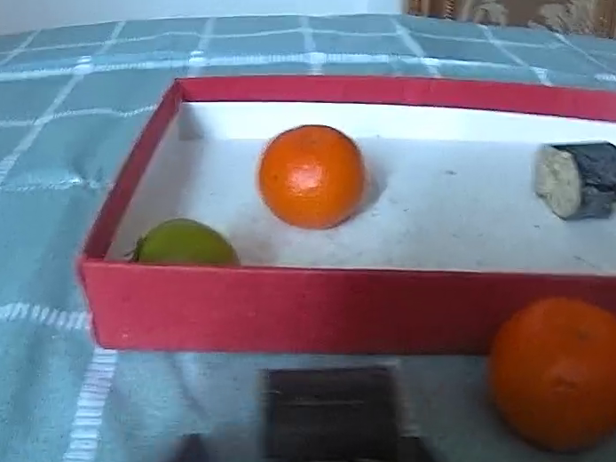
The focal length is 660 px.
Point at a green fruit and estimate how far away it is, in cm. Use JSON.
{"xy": [174, 243], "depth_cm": 20.2}
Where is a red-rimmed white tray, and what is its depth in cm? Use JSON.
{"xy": [450, 243], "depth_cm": 26.2}
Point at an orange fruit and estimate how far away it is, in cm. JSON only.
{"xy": [564, 363], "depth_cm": 16.3}
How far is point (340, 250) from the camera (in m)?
0.257
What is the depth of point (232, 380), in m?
0.198
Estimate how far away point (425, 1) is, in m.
0.823
